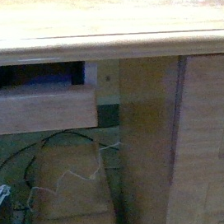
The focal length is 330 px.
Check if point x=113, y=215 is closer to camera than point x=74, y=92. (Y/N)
N
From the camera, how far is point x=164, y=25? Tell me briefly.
Close to 388 millimeters.
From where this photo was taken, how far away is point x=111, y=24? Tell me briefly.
Maybe 390 millimeters.
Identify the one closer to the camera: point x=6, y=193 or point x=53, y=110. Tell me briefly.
It looks like point x=6, y=193 is nearer.
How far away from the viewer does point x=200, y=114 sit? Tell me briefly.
410 millimeters, roughly.
